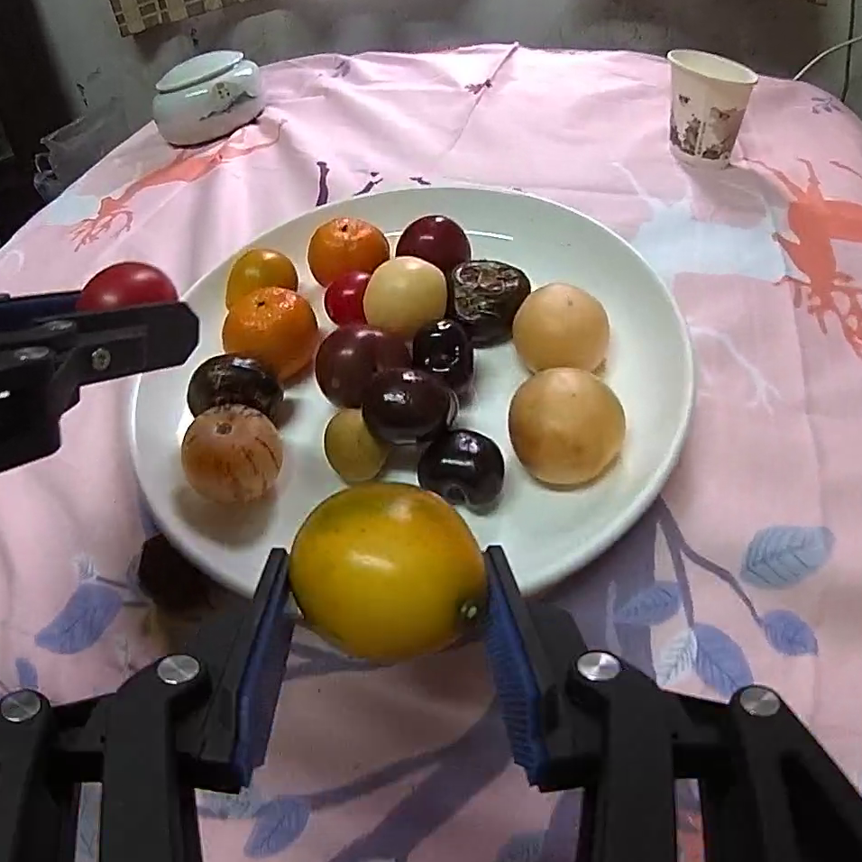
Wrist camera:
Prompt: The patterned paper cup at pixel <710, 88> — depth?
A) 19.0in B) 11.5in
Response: B) 11.5in

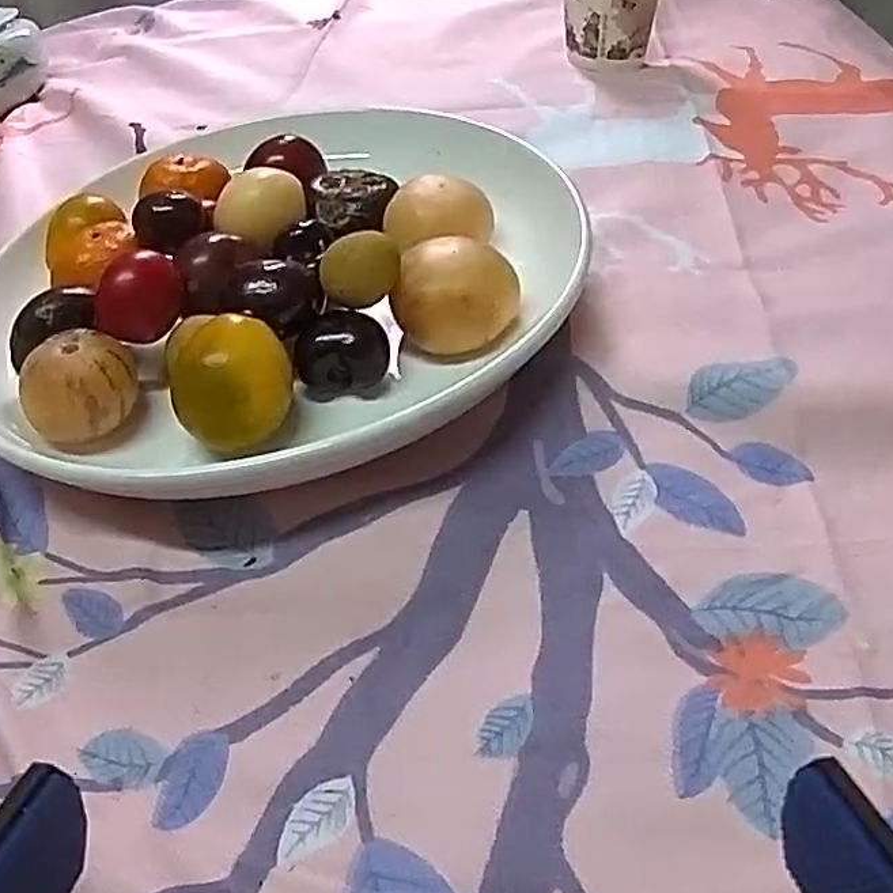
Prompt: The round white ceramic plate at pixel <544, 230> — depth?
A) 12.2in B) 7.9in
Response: A) 12.2in

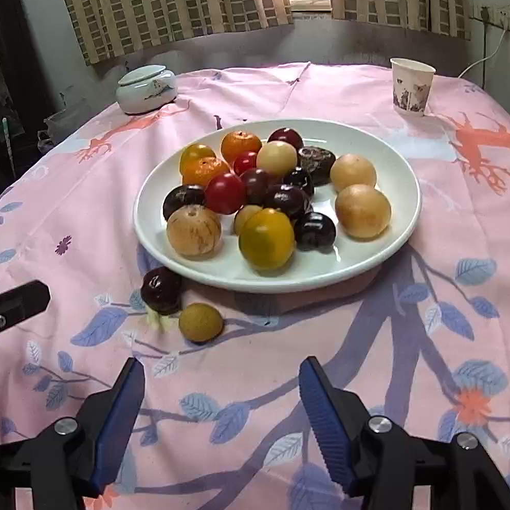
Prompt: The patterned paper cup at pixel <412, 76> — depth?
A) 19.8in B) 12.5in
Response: B) 12.5in

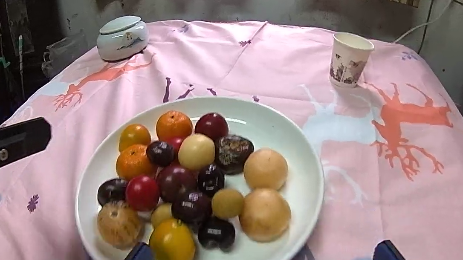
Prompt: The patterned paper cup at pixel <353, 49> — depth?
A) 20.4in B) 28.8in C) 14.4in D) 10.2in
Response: C) 14.4in

